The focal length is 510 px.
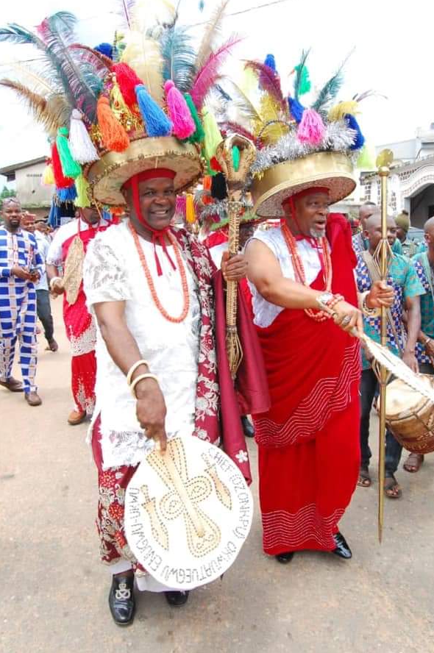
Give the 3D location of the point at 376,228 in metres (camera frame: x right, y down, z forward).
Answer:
(1.16, -0.71, 3.69)

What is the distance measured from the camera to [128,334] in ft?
6.36

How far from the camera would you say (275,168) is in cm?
240

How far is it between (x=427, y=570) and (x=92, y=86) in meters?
2.75

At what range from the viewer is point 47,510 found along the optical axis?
3.27 meters

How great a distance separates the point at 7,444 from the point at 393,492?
10.3 feet

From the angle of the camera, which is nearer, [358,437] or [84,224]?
[358,437]

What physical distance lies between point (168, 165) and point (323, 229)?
84 cm

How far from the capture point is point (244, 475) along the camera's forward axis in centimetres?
222

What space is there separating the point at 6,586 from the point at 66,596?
337 millimetres

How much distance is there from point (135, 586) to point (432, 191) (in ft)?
76.0

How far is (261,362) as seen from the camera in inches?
92.8

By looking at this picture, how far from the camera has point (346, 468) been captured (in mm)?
2556

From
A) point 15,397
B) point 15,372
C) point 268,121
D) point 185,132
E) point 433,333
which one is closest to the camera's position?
point 185,132

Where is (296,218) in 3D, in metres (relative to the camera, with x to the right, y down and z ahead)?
(0.40, -0.54, 2.57)

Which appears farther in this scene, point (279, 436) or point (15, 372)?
point (15, 372)

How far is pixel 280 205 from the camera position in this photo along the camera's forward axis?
262 cm

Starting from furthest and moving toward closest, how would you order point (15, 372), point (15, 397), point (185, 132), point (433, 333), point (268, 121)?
point (15, 372), point (15, 397), point (433, 333), point (268, 121), point (185, 132)

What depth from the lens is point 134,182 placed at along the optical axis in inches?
84.4

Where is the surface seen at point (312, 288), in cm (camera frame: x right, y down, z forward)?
(46, -18, 244)

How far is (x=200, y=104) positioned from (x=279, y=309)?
1.01m

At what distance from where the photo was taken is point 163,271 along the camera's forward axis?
216 cm

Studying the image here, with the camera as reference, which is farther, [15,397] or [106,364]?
[15,397]
